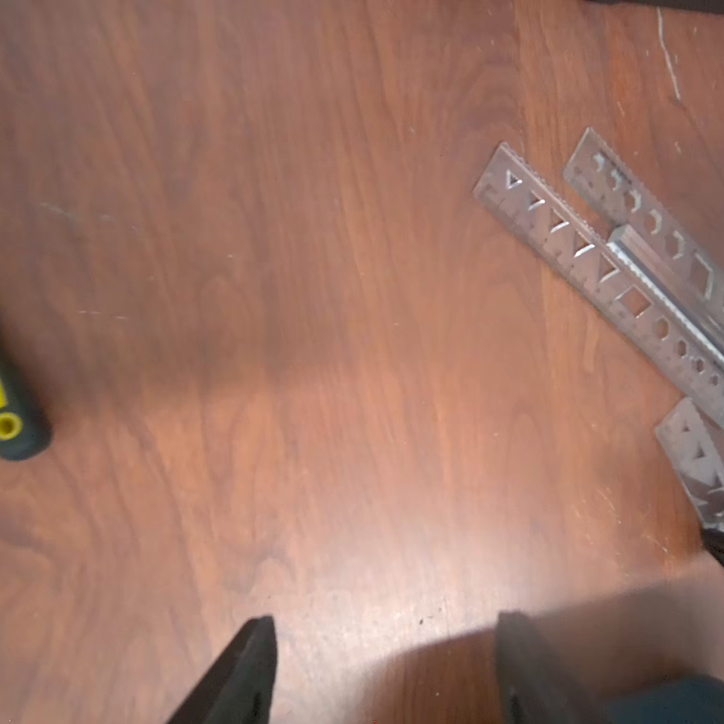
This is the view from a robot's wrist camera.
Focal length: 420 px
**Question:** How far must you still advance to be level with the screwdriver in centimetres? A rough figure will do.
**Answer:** 6 centimeters.

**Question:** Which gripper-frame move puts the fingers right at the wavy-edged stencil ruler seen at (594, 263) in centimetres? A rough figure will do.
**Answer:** 11 centimeters right / 4 centimeters up / 17 centimeters forward.

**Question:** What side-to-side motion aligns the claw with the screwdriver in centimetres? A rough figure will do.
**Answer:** 13 centimeters left.

